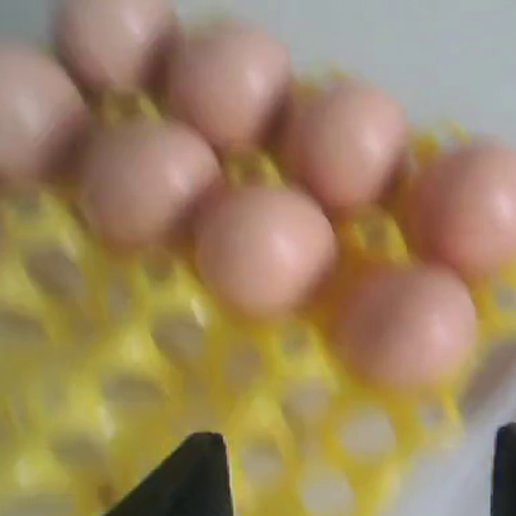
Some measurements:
Guess how far the tray at 60,400 is from the lens.
About 18.6cm

To center the gripper on the tray at 60,400, go left or right?
Left

